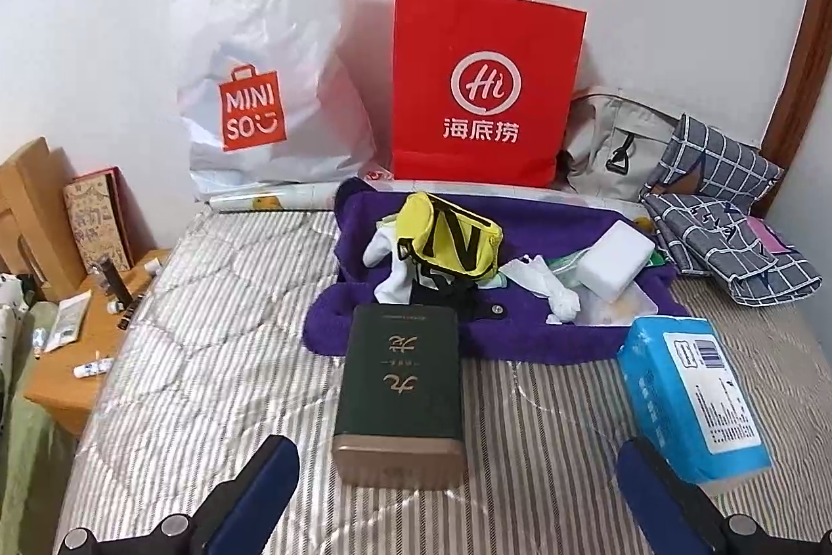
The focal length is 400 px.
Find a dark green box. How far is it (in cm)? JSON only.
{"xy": [403, 397], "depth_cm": 24.5}
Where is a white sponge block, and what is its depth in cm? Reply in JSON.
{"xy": [616, 255], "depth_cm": 37.7}
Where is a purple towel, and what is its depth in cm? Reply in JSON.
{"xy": [531, 341], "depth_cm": 33.4}
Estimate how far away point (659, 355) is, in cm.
29.8
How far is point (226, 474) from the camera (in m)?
0.25
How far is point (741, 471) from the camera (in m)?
0.23
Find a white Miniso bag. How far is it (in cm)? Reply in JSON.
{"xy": [268, 88], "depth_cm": 35.5}
